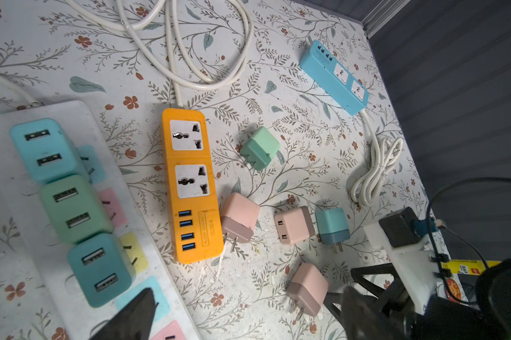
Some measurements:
Question: How far do I need to slide sideways to line up with the long orange plastic power strip near 190,186? In millimetres, please. Roughly is fine.
Answer: 60 left

Question: Measure the sideways offset of the light teal seated plug near 47,148 from the jaws. In millimetres, please. Roughly is fine.
Answer: 135 left

Question: If I'm the end effector, what's the offset to the blue plastic power strip near 333,77 from my fingertips? In millimetres, please. Roughly is fine.
Answer: 168 right, then 77 up, then 378 forward

Question: What's the remaining forward stroke to the white plastic power strip near 25,208? In millimetres, please. Roughly is fine.
Answer: 71

Question: Forward gap along the gripper's pointing direction between gripper tips and the mint-green cube plug near 260,148? In millimetres, please. Roughly is fine.
Answer: 205

Question: Is the gripper more to the left than the mint-green cube plug near 260,148 is?
Answer: Yes

